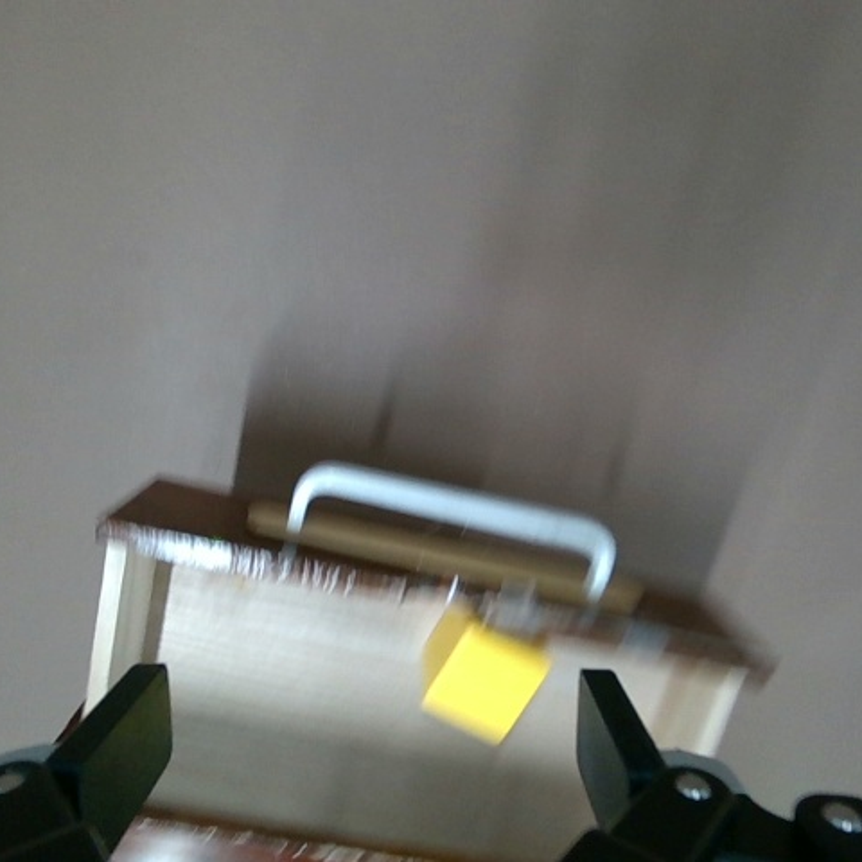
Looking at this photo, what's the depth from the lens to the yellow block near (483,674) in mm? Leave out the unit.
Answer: 361
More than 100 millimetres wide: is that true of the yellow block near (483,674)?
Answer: No
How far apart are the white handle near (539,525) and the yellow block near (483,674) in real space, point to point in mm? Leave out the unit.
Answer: 84
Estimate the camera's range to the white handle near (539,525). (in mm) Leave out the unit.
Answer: 380
